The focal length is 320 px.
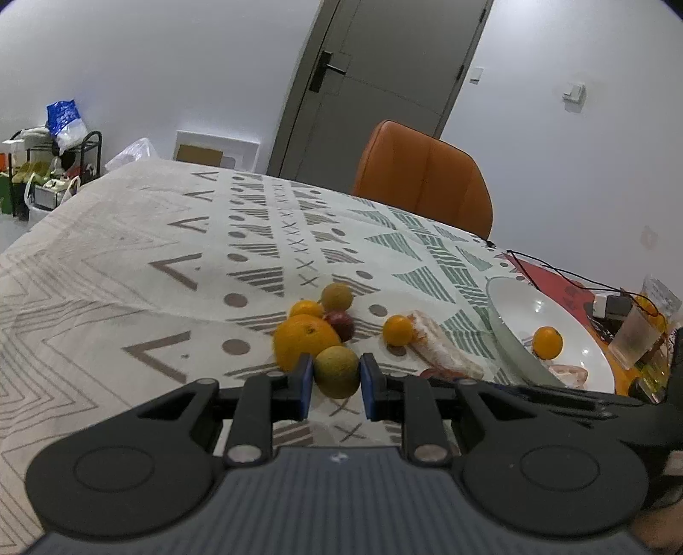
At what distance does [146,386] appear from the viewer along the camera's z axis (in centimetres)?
14.7

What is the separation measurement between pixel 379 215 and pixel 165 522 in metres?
0.487

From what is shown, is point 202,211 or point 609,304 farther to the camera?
point 609,304

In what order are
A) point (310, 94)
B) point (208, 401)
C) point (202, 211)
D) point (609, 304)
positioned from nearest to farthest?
point (208, 401)
point (202, 211)
point (609, 304)
point (310, 94)

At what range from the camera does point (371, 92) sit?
1.464m

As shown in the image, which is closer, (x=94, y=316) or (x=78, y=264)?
(x=94, y=316)

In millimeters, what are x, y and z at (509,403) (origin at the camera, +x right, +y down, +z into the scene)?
(50, 35, 79)

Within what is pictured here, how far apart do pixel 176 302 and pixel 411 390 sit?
0.180 meters

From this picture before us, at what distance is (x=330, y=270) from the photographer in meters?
0.301

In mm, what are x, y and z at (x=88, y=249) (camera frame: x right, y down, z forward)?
(-214, -31, 208)

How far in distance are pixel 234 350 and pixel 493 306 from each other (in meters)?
0.237

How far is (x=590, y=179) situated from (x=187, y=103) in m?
1.799

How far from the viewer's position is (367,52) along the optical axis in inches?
52.14

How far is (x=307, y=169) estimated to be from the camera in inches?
65.09

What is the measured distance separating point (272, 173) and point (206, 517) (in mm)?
1747

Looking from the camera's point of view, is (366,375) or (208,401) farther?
(366,375)

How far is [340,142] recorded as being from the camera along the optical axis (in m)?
1.601

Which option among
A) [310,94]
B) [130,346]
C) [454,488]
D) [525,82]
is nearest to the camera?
[454,488]

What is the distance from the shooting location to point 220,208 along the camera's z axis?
345 millimetres

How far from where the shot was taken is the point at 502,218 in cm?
119.6

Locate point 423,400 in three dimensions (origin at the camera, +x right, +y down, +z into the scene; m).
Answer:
(0.025, 0.033, 0.086)

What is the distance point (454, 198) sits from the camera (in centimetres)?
87.3

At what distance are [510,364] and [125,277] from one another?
1.153ft
